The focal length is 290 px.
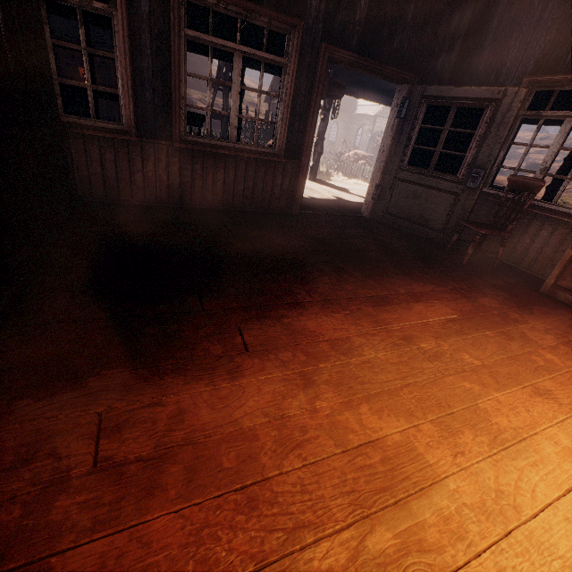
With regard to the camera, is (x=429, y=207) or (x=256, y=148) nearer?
(x=256, y=148)

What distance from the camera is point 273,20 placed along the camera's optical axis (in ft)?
11.6

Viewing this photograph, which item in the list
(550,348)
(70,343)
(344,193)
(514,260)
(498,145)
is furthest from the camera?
(344,193)

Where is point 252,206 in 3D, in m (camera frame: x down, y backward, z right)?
(-1.29, -4.60, -0.54)

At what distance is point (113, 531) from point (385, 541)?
933 mm

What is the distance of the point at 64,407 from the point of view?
1.26 meters

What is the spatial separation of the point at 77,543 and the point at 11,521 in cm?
23

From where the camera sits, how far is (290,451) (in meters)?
1.26

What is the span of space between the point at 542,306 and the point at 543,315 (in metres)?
0.30

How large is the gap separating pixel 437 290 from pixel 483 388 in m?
1.45

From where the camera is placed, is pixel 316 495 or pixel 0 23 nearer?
pixel 316 495

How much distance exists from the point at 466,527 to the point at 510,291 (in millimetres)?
3158

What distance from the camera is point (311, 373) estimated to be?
1698 millimetres

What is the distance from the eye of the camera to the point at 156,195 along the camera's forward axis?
399cm

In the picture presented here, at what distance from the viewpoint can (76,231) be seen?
286 centimetres

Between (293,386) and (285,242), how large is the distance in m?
2.30

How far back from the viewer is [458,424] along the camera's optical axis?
155 centimetres

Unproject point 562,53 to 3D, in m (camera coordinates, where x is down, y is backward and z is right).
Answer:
(-3.06, -3.76, 3.64)

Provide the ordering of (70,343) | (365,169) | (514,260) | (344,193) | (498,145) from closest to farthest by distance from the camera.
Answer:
(70,343)
(498,145)
(514,260)
(344,193)
(365,169)

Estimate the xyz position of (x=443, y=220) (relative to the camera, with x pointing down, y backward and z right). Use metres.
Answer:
(-1.06, -4.62, 2.55)

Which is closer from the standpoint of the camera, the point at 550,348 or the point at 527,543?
the point at 527,543

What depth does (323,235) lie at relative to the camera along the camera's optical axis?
413cm

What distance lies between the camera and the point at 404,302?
2.70m
